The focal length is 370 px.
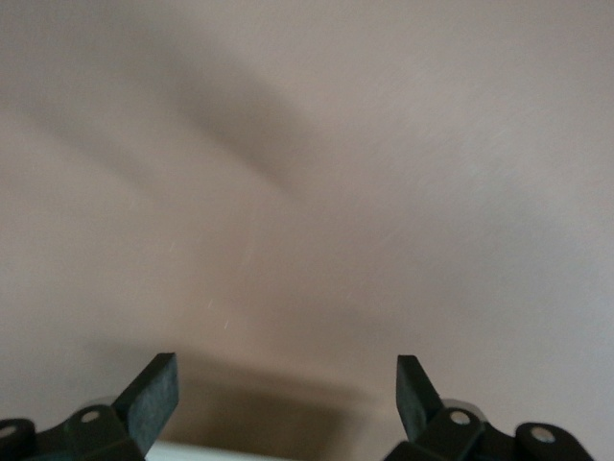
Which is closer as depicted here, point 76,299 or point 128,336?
point 76,299

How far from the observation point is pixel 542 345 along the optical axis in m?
0.335

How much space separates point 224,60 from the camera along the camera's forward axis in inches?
8.70

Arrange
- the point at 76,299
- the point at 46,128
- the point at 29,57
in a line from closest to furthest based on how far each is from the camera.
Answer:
the point at 29,57, the point at 46,128, the point at 76,299

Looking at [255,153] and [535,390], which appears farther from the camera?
[535,390]

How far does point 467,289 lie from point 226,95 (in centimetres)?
23.6

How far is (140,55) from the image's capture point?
0.219m

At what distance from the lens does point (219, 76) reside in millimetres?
225

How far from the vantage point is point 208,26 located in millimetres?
212

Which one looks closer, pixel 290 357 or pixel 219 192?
pixel 219 192

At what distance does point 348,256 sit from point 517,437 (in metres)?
0.198

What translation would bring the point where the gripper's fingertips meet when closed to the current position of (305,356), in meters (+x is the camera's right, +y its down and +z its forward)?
(0.006, 0.051, 0.180)

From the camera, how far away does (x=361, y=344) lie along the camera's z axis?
1.102 ft

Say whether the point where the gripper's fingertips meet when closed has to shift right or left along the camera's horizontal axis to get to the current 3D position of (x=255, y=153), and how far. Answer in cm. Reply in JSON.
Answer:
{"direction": "left", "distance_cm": 2.6}

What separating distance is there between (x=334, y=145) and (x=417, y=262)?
11.5 centimetres

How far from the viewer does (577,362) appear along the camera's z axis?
1.133ft

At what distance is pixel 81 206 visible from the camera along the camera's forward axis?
0.881ft

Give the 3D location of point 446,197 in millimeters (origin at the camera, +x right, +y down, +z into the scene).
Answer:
(97, -26, 264)

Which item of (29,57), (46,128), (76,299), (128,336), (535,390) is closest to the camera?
(29,57)

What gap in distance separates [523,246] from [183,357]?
307 mm

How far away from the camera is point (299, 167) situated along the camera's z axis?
0.254m

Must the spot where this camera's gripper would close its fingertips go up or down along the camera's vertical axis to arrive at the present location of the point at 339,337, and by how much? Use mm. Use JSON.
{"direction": "down", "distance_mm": 30}

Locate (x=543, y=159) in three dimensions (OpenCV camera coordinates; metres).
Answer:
(0.158, -0.051, 0.249)

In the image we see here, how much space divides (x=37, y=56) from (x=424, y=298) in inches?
12.42

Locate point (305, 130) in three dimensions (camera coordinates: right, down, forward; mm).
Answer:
(-3, -68, 241)

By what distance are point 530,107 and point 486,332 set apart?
0.193 m

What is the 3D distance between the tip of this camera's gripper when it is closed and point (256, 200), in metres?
0.137
